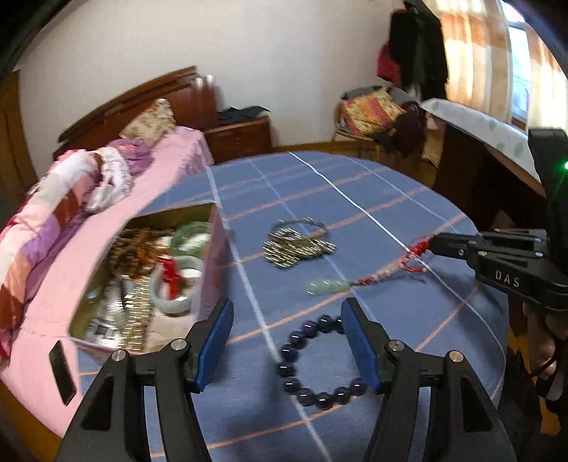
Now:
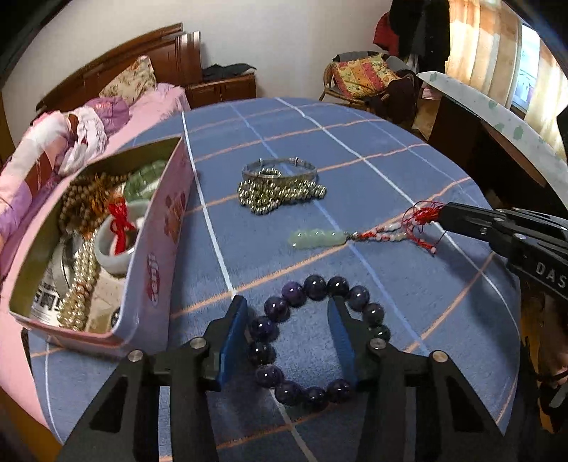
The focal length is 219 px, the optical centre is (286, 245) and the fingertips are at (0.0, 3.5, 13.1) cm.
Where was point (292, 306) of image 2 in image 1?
[308, 337]
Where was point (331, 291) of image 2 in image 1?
[336, 326]
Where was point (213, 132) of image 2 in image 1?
[238, 191]
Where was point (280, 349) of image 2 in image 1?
[300, 366]
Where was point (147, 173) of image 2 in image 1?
[186, 230]
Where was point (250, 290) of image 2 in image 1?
[278, 326]
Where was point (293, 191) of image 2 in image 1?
[308, 249]
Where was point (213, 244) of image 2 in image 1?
[248, 292]
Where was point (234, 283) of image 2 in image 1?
[267, 321]
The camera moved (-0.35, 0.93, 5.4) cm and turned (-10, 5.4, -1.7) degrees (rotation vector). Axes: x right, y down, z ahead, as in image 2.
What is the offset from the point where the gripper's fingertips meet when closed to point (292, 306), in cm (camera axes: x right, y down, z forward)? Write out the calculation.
Same point in image 1: (308, 337)
Lens distortion: too large to triangulate
Depth ≈ 13.0 cm
Right of the camera = (x - centre x) × depth / focal length = (292 - 286) × 13.0 / 219 = 0.4 cm
Down from the camera = (y - centre y) × depth / focal length = (306 - 245) × 13.0 / 219 = 3.6 cm
From the fingertips = (right, down, depth) - fingertips = (0.4, 3.6, 13.0) - (0.0, 3.5, 13.1) = (0.4, 0.1, -0.1) cm
Between the fingers? yes
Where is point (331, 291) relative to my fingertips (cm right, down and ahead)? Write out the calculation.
Same point in image 1: (336, 326)
Lens distortion: too large to triangulate
Depth ≈ 13.1 cm
Right of the camera = (x - centre x) × depth / focal length = (331 - 286) × 13.1 / 219 = 2.7 cm
Down from the camera = (y - centre y) × depth / focal length = (291 - 245) × 13.1 / 219 = 2.8 cm
From the fingertips = (right, down, depth) - fingertips = (2.7, 2.8, 13.1) - (0.0, 3.5, 13.1) = (2.7, -0.7, 0.0) cm
Between the fingers? maybe
